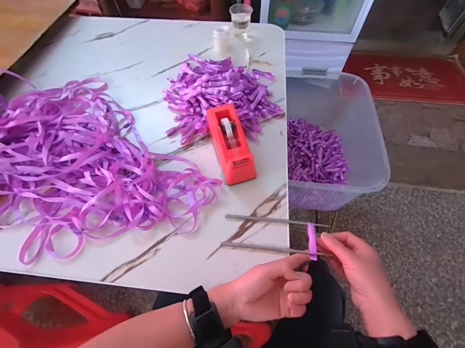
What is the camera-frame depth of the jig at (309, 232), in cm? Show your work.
Edges: (225, 218), (315, 232)
Physical span parallel to the image plane ≈ 15.7 cm
Apparent span = √((315 − 225)² + (232 − 218)²) = 91 px
Focal length ≈ 210 px
Distance from the camera = focal length × physical span ÷ apparent span = 210 × 15.7 ÷ 91 = 36.2 cm
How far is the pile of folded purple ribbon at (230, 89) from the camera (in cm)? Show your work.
Edges: (168, 108), (282, 109)
Physical span parallel to the image plane ≈ 27.6 cm
Apparent span = √((282 − 168)² + (109 − 108)²) = 114 px
Distance from the camera = focal length × physical span ÷ apparent span = 210 × 27.6 ÷ 114 = 50.8 cm
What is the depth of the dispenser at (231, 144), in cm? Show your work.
Edges: (217, 106), (243, 182)
Physical span parallel to the image plane ≈ 15.8 cm
Apparent span = √((243 − 217)² + (182 − 106)²) = 80 px
Distance from the camera = focal length × physical span ÷ apparent span = 210 × 15.8 ÷ 80 = 41.5 cm
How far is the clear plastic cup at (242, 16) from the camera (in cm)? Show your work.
Edges: (241, 3), (241, 29)
Physical span parallel to the image plane ≈ 7.7 cm
Apparent span = 29 − 3 = 26 px
Distance from the camera = focal length × physical span ÷ apparent span = 210 × 7.7 ÷ 26 = 62.2 cm
